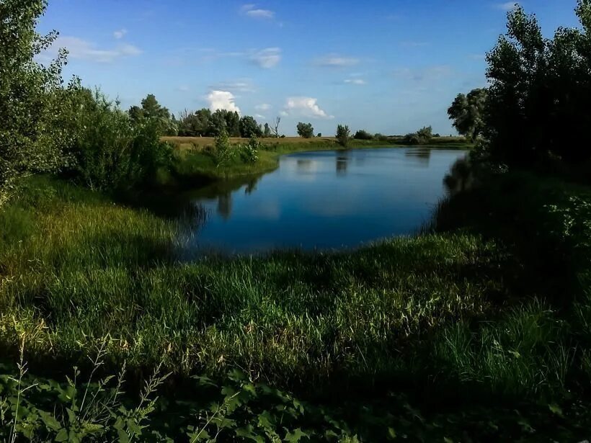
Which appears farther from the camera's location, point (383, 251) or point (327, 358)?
point (383, 251)

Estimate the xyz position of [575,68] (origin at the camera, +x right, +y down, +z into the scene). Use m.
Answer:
(12.42, -6.81, 20.79)

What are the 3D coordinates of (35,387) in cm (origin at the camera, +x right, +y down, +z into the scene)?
(-225, 144, 393)

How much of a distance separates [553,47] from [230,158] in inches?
895

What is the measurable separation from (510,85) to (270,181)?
16.9 meters

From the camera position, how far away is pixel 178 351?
632 cm

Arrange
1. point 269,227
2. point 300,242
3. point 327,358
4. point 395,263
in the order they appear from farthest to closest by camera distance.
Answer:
point 269,227 → point 300,242 → point 395,263 → point 327,358

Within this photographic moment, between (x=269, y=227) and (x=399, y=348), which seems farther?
(x=269, y=227)

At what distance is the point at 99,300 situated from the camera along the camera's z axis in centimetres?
791

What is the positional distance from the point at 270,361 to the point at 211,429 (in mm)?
2398

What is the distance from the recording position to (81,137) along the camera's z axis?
18599 mm

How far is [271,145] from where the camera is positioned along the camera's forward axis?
240 ft

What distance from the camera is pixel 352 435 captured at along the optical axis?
3637 mm

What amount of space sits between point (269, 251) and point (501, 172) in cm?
1726

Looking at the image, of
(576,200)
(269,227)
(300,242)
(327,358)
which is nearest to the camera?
(327,358)

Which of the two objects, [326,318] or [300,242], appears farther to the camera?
[300,242]

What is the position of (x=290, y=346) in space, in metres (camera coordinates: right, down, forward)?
(-0.08, 1.78, 6.56)

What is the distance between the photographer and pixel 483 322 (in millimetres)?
6959

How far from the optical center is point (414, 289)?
8.57m

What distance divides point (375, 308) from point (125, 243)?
24.1 feet

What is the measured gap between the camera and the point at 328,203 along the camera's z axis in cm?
2411

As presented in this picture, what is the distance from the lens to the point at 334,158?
66913mm

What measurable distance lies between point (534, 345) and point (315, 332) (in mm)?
2840
